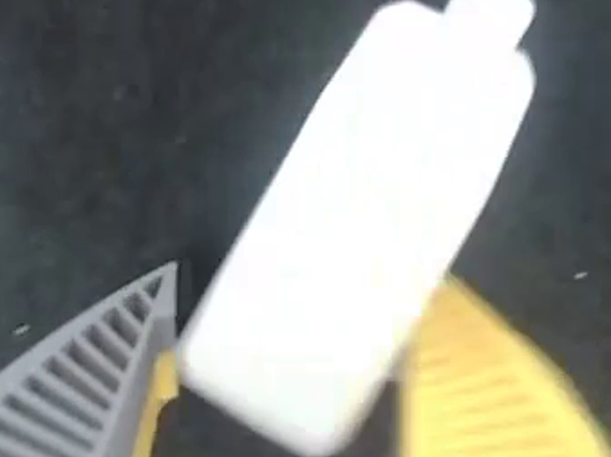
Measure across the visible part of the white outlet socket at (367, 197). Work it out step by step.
Actual size ≈ 2.3 cm
Edges: (288, 152), (457, 250)
Size in pixels = √((457 − 288)² + (250 − 152)²) = 195 px
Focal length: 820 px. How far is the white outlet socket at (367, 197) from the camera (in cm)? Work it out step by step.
Distance from the camera = focal length × actual size / size in pixels = 820 × 2.3 / 195 = 9.7 cm
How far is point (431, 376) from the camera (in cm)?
10.0
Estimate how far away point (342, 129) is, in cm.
9.8
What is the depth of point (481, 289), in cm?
12.2
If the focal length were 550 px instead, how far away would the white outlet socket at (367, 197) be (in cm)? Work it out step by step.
Distance from the camera = focal length × actual size / size in pixels = 550 × 2.3 / 195 = 6.5 cm
